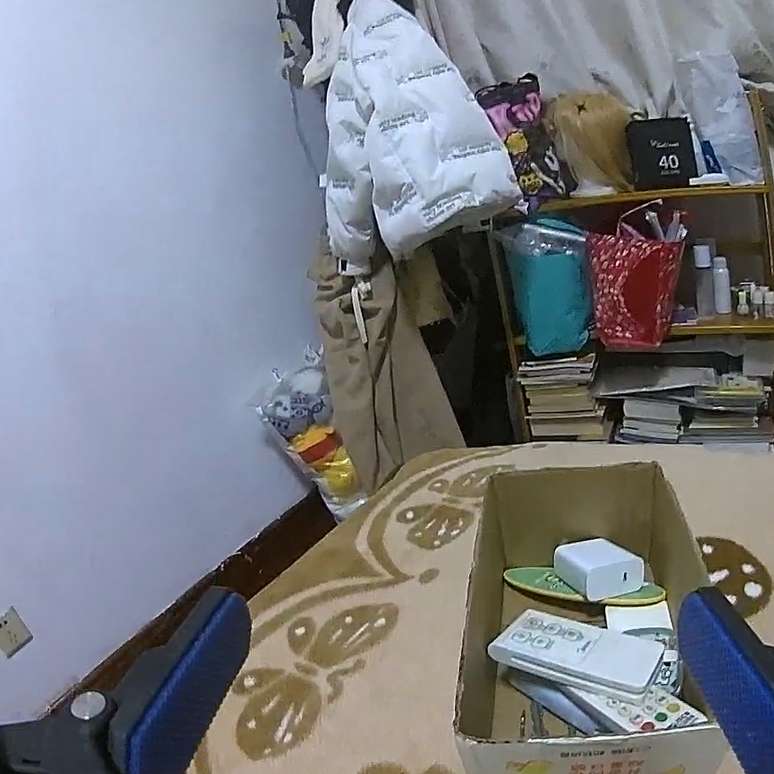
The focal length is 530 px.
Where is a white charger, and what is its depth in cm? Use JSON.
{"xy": [597, 568], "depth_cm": 37.8}
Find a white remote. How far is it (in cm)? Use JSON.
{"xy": [568, 652], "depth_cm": 30.7}
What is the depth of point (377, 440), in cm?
132.1
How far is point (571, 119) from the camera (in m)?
1.044
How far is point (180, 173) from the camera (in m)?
1.062
